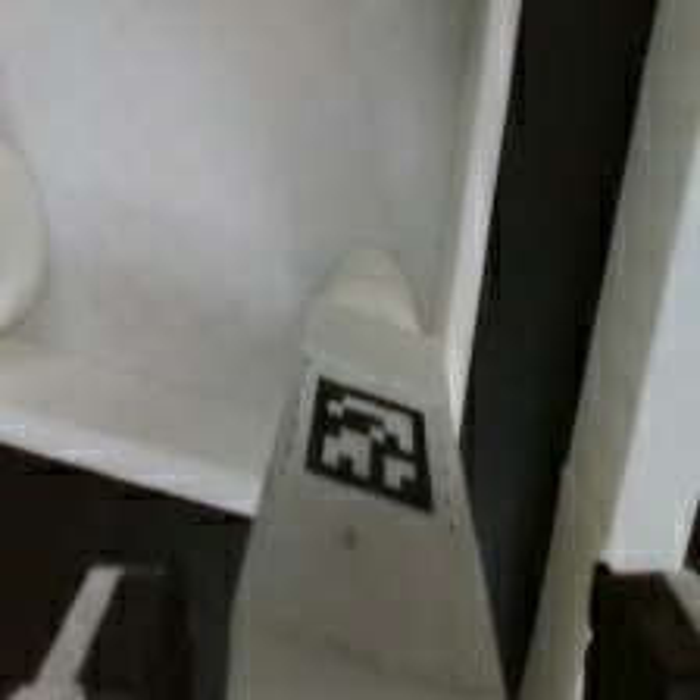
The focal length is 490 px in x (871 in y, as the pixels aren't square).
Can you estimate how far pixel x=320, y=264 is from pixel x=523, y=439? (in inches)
Estimated: 2.7 inches.
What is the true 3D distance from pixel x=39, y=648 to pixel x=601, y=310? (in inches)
About 7.9 inches apart.
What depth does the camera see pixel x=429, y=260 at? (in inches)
I'd estimate 5.6 inches.
